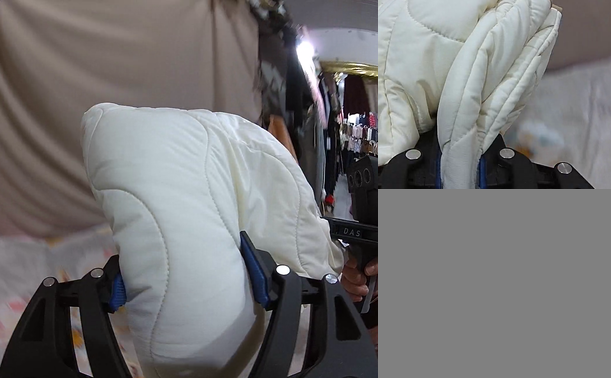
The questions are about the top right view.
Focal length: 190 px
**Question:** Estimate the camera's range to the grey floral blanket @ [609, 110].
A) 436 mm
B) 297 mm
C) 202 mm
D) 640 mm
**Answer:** A

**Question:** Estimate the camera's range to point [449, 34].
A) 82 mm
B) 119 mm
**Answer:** A

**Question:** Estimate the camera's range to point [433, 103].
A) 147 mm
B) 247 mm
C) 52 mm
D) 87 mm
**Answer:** D

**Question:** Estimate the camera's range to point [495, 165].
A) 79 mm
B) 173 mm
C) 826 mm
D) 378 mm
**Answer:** A

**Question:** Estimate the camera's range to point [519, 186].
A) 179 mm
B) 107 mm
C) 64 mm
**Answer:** C

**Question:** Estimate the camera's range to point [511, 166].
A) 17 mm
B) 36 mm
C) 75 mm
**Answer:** C

